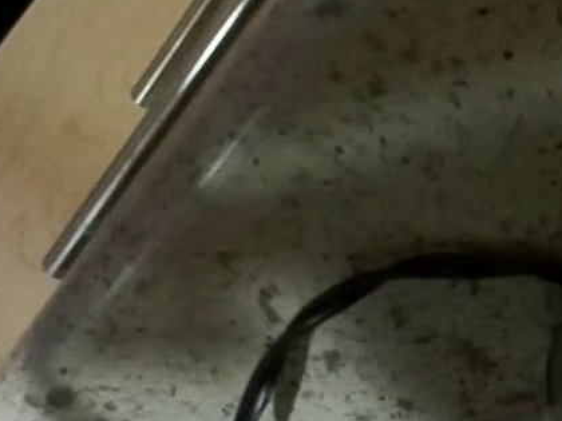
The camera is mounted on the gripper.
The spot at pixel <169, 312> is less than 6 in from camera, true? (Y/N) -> N
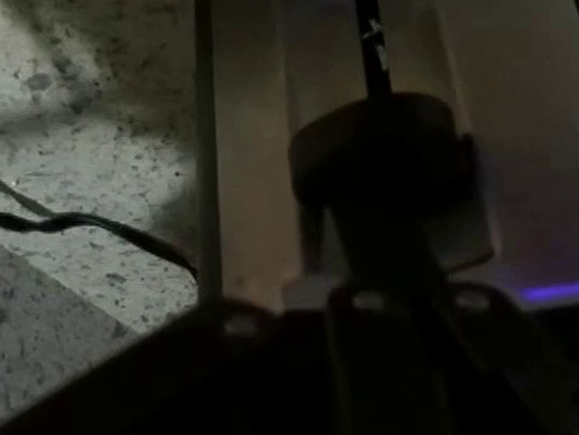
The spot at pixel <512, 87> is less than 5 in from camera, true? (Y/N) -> N
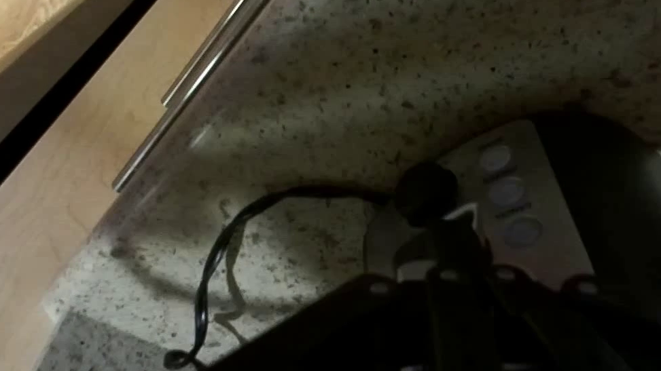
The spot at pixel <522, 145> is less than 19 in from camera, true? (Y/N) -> Y
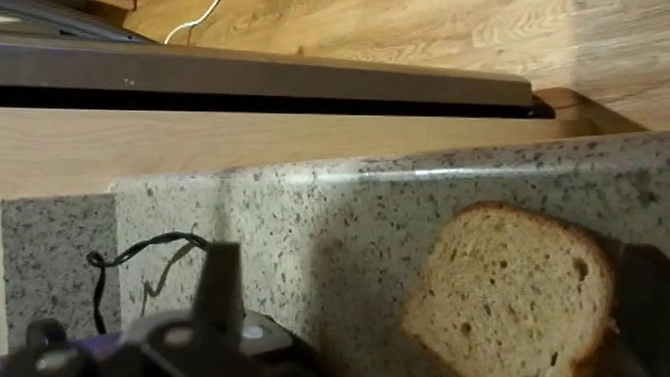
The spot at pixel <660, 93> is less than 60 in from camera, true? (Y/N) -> Y
